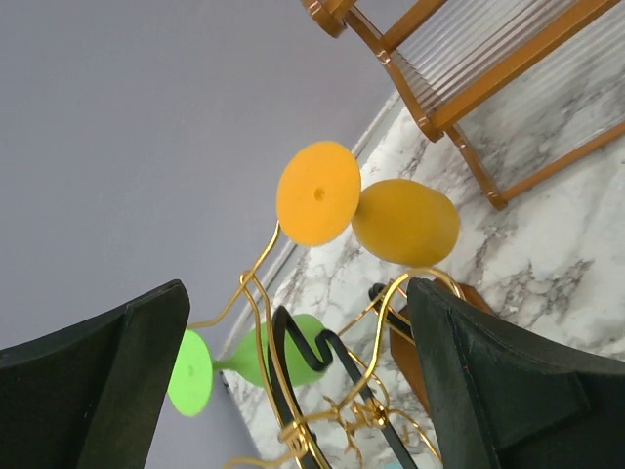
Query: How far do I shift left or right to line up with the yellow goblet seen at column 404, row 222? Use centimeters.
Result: The off-center distance of the yellow goblet seen at column 404, row 222 from the gripper centerline is 8.2 cm right.
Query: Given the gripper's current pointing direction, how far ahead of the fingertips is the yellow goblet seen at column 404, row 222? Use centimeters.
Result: Moving straight along its axis, the tool tip reaches the level of the yellow goblet seen at column 404, row 222 after 13.2 cm.
